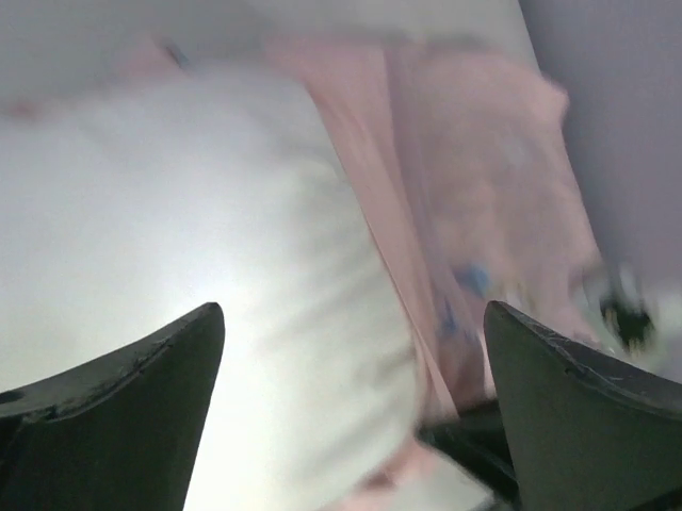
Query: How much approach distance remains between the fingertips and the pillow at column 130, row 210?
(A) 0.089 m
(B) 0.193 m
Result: A
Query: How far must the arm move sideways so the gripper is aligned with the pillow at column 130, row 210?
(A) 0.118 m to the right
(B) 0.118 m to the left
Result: B
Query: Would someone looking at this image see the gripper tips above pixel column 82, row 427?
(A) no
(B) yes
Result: B
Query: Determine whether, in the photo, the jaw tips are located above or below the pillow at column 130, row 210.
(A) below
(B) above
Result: A
